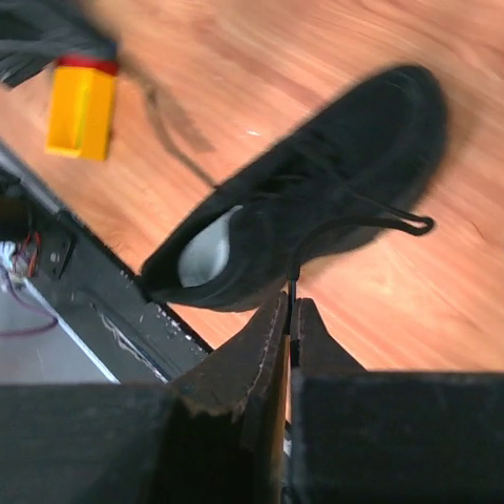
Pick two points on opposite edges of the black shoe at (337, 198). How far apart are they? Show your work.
Actual size ≈ 24.0 cm
Edge pixels: (192, 305), (447, 118)
Apparent size = √((447 - 192)² + (305 - 118)²) = 316 px
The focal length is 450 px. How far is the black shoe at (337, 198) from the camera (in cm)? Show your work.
Depth = focal length · actual size / apparent size = 450 · 24.0 / 316 = 34.2 cm
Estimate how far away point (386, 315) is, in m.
0.384
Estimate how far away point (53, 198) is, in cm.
58.3
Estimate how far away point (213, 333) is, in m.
0.473
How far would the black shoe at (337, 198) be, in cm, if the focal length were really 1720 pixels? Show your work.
Depth = focal length · actual size / apparent size = 1720 · 24.0 / 316 = 130.6 cm
